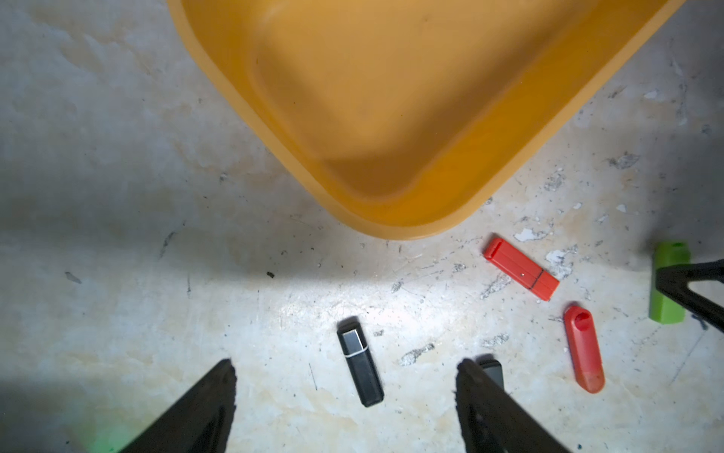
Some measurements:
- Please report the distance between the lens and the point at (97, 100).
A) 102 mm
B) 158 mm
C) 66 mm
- B)
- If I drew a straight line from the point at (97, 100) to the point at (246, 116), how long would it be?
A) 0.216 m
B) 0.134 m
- B)
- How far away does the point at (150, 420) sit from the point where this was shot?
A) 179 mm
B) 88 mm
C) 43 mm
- A)
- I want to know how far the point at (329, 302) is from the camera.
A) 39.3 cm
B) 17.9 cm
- B)
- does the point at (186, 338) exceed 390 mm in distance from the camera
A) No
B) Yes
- A)
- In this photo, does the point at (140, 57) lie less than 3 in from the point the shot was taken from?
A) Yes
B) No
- B)
